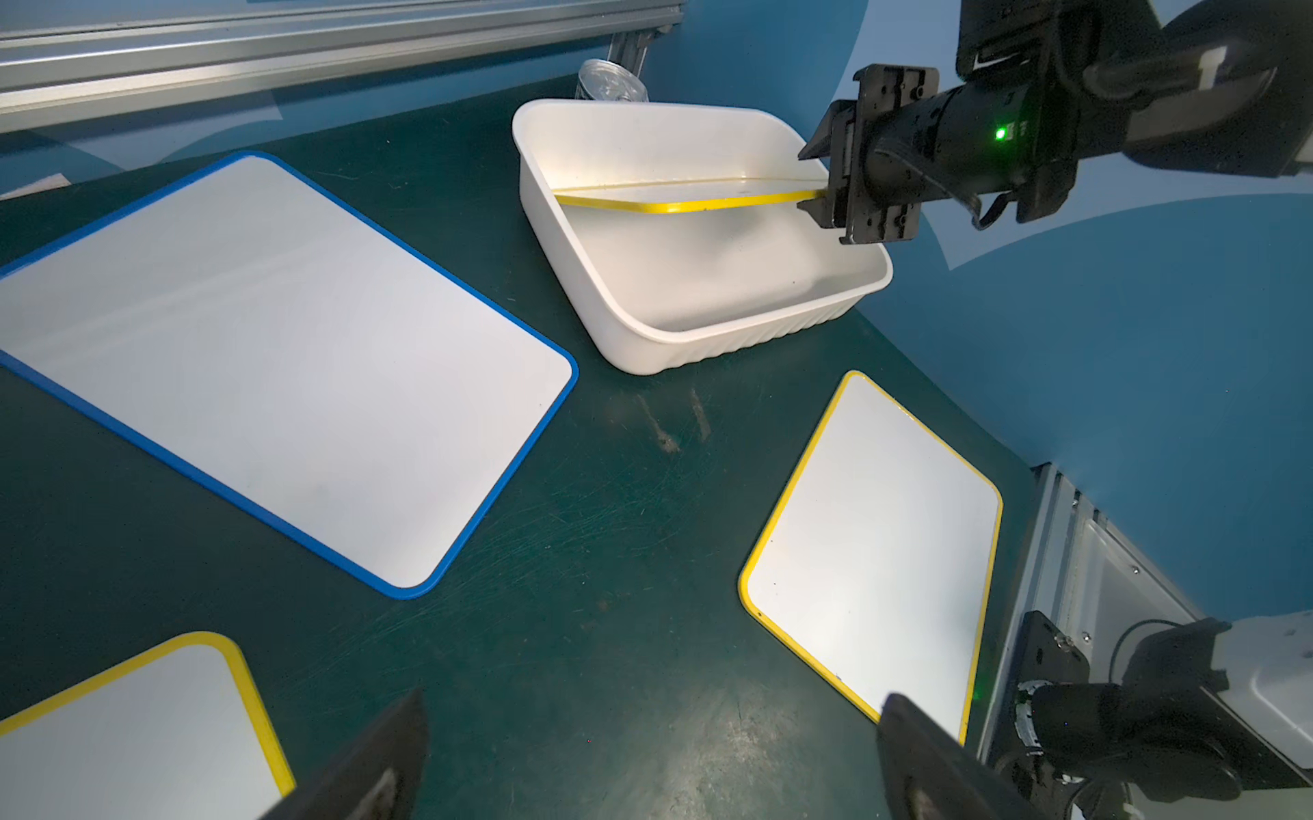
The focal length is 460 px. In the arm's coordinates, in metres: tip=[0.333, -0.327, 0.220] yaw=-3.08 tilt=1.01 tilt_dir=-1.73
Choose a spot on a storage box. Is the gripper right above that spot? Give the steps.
Storage box: at (709, 339)
Spot straight below the gripper: (529, 707)
Offset right in the picture ≈ 0.103 m
Offset up in the picture ≈ 0.237 m
Picture right, in the arm's axes = (cos(yaw), sin(yaw)) = (cos(-3.08), sin(-3.08)) = (-0.998, -0.062)
Picture up, in the arm's axes = (-sin(yaw), cos(yaw)) = (0.062, -0.998)
Move = offset right · picture right + offset up · picture up = 0.103 · (-0.998, -0.062) + 0.237 · (0.062, -0.998) = (-0.088, -0.243) m
Target = tip + move = (0.333, -0.327) + (-0.088, -0.243) = (0.245, -0.570) m
Length of the move = √((-0.088)² + (-0.243)²) = 0.258 m
Lined up (within 0.02 m)? 0.258 ≥ 0.02, so no
